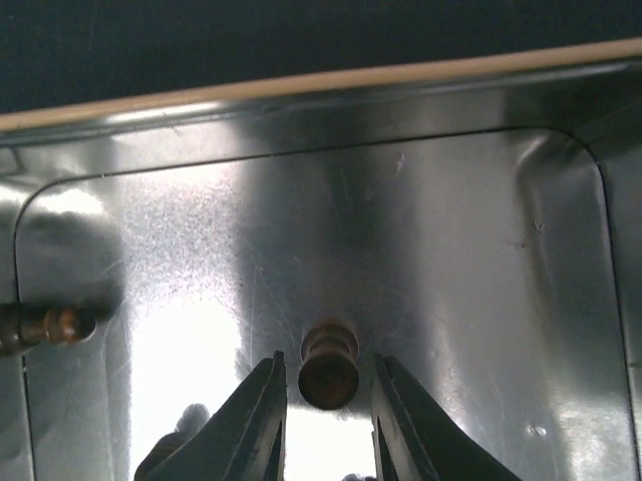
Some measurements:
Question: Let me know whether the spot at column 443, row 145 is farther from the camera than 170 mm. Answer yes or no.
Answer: no

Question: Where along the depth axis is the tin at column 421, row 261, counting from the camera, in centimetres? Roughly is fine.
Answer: 12 cm from the camera.

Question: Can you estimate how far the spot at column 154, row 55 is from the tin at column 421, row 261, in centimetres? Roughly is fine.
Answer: Roughly 11 cm in a straight line.

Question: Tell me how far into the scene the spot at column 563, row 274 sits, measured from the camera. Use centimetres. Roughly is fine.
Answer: The depth is 12 cm.

